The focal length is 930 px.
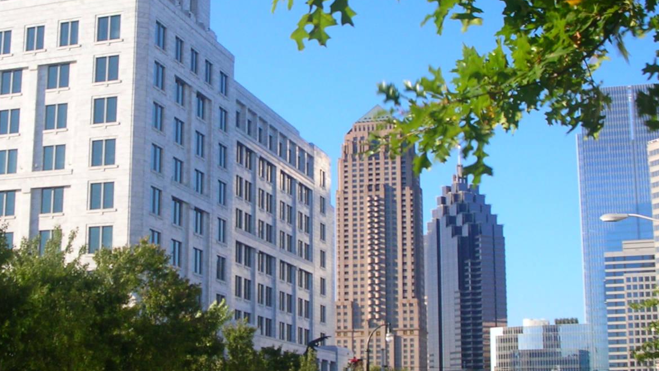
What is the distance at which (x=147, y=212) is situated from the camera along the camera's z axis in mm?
68689

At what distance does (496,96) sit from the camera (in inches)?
307

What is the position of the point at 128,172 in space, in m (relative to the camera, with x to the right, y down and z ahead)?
(-14.78, -0.99, 67.71)

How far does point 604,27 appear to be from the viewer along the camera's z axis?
25.9 ft

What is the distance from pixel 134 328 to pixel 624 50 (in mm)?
34143

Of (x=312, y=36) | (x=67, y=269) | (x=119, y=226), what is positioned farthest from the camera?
(x=119, y=226)

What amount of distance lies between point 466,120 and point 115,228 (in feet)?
202

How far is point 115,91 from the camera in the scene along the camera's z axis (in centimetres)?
6949

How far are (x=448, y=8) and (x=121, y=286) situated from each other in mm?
34892

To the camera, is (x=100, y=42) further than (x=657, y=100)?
Yes

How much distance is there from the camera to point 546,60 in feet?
25.0

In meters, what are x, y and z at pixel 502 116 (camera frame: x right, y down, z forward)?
(1.43, -0.57, 7.93)

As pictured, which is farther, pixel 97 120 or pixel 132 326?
pixel 97 120

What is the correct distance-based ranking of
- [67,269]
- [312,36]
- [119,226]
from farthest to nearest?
[119,226]
[67,269]
[312,36]

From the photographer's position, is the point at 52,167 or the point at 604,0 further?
the point at 52,167

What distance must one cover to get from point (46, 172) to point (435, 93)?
66162 mm

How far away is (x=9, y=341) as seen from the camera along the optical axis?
3162 centimetres

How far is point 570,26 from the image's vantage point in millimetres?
7839

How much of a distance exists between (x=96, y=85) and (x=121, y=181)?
815 centimetres

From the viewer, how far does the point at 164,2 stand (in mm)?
72735

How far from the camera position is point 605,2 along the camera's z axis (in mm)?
7788

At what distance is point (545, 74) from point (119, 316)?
108 feet

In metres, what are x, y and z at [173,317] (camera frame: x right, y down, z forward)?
(-7.12, 6.01, 41.80)
